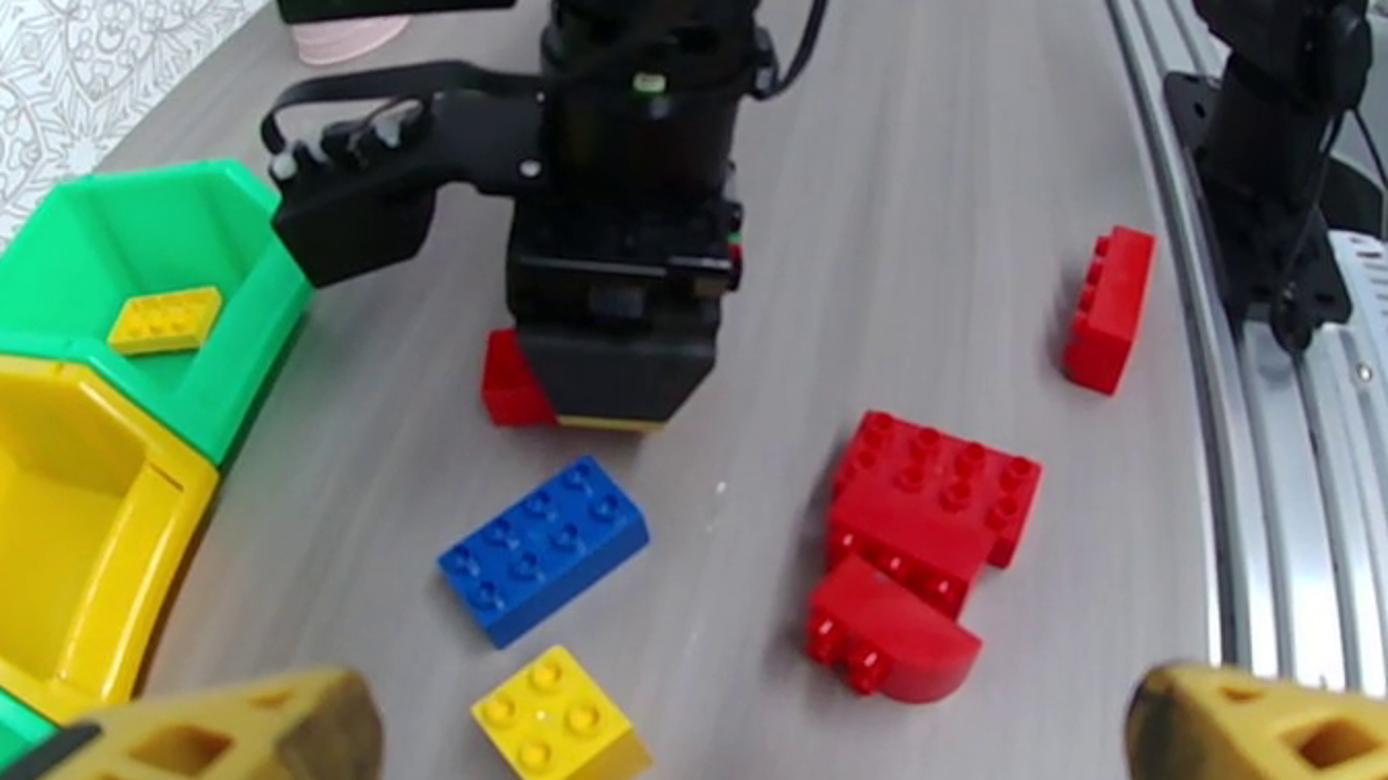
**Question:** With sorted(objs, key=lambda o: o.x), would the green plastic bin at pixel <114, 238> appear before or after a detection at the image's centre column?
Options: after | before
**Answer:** before

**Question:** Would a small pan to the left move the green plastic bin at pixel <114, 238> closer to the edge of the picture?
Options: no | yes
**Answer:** no

